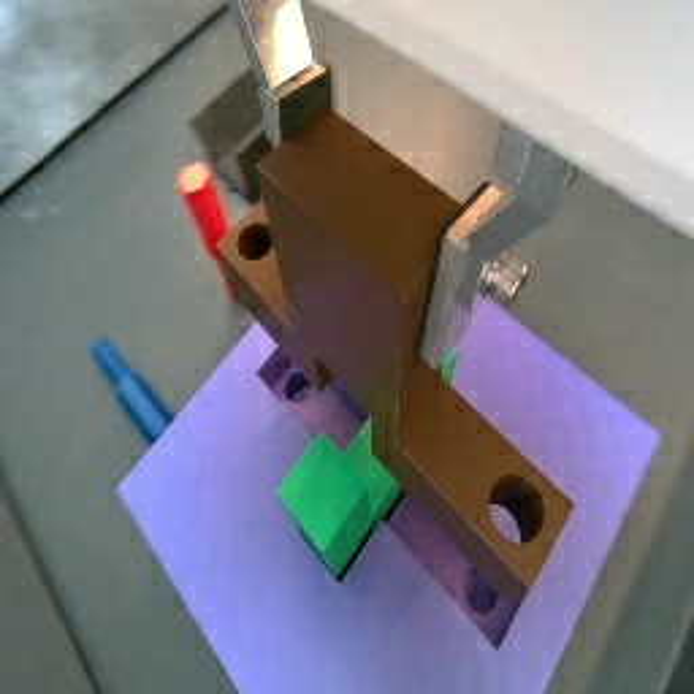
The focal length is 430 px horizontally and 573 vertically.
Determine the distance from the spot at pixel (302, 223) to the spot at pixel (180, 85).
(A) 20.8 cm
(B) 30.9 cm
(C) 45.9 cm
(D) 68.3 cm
C
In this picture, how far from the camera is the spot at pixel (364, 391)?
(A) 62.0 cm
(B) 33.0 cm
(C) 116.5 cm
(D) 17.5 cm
D
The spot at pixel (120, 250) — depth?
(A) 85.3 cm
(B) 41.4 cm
B
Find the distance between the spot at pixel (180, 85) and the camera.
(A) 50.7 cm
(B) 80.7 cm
A
